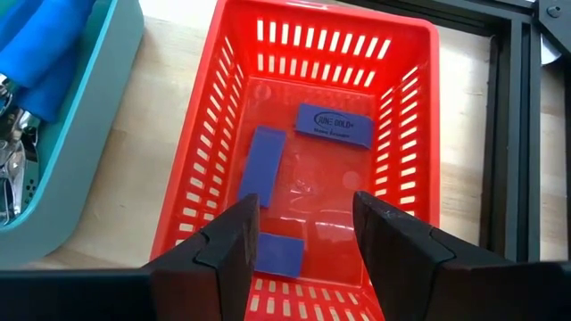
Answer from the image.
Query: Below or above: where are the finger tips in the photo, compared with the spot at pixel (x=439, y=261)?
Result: Above.
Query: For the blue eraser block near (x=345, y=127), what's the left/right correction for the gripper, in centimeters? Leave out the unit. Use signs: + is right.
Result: 2.9
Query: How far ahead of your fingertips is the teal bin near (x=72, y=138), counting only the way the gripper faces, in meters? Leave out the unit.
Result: 0.036
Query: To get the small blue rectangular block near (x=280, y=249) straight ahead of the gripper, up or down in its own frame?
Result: down
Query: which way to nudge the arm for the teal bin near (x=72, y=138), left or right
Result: left
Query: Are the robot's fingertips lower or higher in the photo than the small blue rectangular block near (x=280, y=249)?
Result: Higher.
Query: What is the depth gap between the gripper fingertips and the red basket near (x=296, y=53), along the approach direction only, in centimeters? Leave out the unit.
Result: 9.3
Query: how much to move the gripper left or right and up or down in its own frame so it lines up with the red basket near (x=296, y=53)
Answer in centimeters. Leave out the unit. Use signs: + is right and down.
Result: [-0.3, -5.4]
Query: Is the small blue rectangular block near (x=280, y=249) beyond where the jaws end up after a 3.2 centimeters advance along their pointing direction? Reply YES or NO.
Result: YES.
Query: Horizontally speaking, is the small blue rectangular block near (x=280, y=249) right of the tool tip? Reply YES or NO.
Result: NO.
